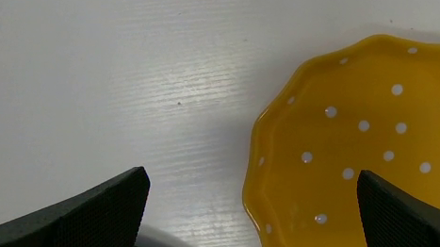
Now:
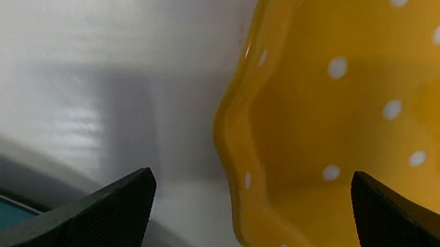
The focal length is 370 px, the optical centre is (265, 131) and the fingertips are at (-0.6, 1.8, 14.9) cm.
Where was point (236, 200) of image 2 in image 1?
[263, 242]
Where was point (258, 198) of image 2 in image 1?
[278, 239]
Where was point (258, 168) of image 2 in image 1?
[275, 221]
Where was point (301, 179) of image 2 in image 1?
[303, 225]
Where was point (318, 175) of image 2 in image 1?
[314, 221]
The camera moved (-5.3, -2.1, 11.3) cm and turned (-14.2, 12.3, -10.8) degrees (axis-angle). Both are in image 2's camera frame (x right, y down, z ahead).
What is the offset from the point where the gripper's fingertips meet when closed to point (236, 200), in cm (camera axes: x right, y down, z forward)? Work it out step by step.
Match in image 1: (263, 242)
Lens distortion: small
Without the rotation = (263, 242) rotated by (14.2, -12.3, 10.8) degrees = (172, 139)
Disparity in x = 172 - 236 = -64 px
Pixels from centre = 172 - 265 = -93 px
Depth = (focal length * move right - pixels from centre * move ahead) / disparity = (370 * (-5.3) - (-93) * 11.3) / (-64) = (-1961 - (-1050.9)) / (-64) = -910.1 / (-64) = 14.2 cm
Right of the camera = (x - centre x) * depth / focal length = (236 - 265) * 14.2 / 370 = -1.1 cm
Down from the camera = (y - centre y) * depth / focal length = (200 - 131) * 14.2 / 370 = 2.6 cm
Offset = (right, down, depth) - fingertips = (-1.1, 2.6, 14.2) - (-0.6, 1.8, 14.9) = (-0.5, 0.8, -0.7) cm
Would closing now pinch that exact spot? yes
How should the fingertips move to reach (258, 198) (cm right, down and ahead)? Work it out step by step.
Match in image 1: (278, 239)
Lens distortion: small
Without the rotation = (278, 239) rotated by (14.2, -12.3, 10.8) degrees = (187, 139)
Disparity in x = 187 - 258 = -71 px
Pixels from centre = 187 - 265 = -78 px
Depth = (focal length * move right - pixels from centre * move ahead) / disparity = (370 * (-5.3) - (-78) * 11.3) / (-71) = (-1961 - (-881.4)) / (-71) = -1079.6 / (-71) = 15.2 cm
Right of the camera = (x - centre x) * depth / focal length = (258 - 265) * 15.2 / 370 = -0.3 cm
Down from the camera = (y - centre y) * depth / focal length = (198 - 131) * 15.2 / 370 = 2.8 cm
Offset = (right, down, depth) - fingertips = (-0.3, 2.8, 15.2) - (-0.6, 1.8, 14.9) = (0.3, 1.0, 0.3) cm
Would closing now pinch that exact spot? yes
